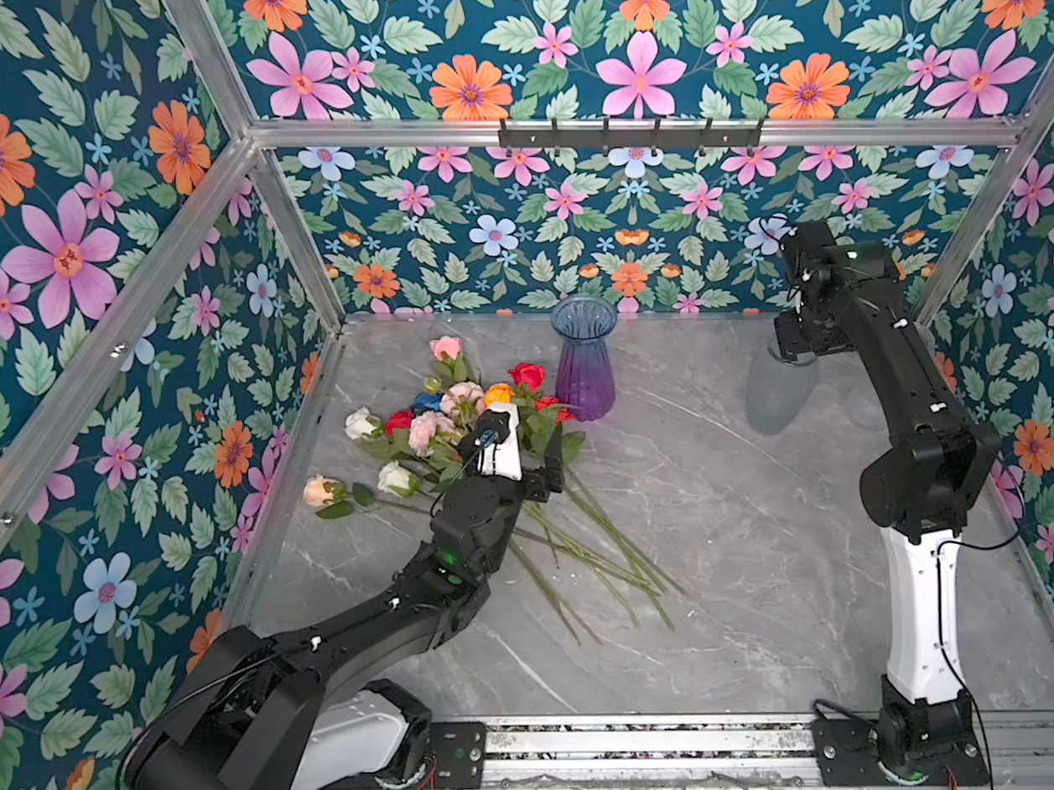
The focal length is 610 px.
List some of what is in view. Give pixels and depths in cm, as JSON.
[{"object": "aluminium back crossbar", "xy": [637, 136], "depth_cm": 93.8}, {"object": "aluminium base rail", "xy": [633, 782], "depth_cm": 73.5}]
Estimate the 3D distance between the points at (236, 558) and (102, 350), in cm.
42.7
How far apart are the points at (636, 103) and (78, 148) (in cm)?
69.4
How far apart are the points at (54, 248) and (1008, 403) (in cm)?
131.7
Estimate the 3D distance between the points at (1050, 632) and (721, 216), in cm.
80.9
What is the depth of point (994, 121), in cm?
94.0
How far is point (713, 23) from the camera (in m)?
0.83
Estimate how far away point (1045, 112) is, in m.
0.91
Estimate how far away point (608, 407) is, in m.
1.06
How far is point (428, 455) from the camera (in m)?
0.99
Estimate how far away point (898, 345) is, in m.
0.62
